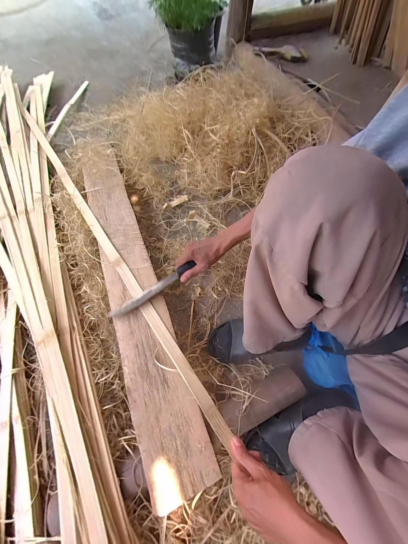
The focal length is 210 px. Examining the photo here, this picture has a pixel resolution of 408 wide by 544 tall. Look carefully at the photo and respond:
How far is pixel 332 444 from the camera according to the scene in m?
0.308

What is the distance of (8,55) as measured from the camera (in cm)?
118.7

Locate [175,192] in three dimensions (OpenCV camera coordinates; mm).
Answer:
(-104, -295, 781)

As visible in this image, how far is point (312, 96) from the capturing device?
2.175 ft

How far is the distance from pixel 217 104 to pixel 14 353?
94.7cm

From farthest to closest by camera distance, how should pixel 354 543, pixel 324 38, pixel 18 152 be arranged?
pixel 324 38, pixel 18 152, pixel 354 543

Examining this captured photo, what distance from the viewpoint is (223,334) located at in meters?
0.554

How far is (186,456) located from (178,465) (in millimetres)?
18

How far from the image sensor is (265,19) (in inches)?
32.31

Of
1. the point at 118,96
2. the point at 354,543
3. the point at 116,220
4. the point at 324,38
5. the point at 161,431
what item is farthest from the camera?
the point at 118,96

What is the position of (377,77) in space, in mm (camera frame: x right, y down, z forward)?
(656, -735, 793)

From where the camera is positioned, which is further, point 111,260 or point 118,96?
point 118,96

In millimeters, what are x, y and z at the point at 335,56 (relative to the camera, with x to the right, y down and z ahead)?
(552, -903, 876)

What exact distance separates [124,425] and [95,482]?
109mm

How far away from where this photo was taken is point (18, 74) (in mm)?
1151

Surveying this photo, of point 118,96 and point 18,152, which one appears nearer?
point 18,152

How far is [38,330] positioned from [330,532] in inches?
24.40

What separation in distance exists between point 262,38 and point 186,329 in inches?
47.85

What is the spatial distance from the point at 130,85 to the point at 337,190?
144.2 cm

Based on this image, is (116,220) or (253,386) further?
(116,220)

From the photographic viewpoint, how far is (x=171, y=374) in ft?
1.448

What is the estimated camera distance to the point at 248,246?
67.2 cm

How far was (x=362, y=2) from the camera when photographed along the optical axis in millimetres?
790
